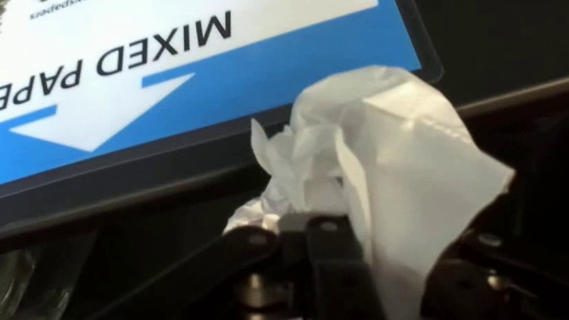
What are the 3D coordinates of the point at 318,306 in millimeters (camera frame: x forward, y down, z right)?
(93, 26, 6)

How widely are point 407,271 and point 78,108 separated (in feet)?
0.559

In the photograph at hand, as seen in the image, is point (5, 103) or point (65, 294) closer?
point (5, 103)

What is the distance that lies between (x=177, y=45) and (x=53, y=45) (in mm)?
76

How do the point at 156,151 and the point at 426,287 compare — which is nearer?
the point at 426,287

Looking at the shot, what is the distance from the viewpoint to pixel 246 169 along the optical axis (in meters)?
0.193

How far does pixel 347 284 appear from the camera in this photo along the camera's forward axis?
9.9cm

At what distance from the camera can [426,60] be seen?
0.631ft

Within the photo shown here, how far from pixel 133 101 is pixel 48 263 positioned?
0.211 metres

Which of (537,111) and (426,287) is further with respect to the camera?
(537,111)

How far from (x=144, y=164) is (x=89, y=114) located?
44 millimetres

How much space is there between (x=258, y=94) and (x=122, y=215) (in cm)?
7.5

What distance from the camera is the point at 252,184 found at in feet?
0.659

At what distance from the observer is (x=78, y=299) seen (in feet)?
1.325

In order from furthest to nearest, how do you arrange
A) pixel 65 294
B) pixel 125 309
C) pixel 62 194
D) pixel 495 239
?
pixel 65 294 → pixel 62 194 → pixel 495 239 → pixel 125 309

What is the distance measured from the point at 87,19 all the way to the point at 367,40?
0.489 ft

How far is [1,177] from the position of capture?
218mm

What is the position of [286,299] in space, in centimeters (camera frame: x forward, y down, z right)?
(12.4, 3.3, 0.0)

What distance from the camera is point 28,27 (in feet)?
0.887

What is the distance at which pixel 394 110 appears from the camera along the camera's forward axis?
0.139 m

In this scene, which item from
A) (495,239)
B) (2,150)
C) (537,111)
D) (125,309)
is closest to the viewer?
(125,309)

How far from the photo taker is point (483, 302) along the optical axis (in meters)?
0.097

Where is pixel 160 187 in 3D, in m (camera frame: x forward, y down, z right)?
(0.197, 0.011, -0.049)
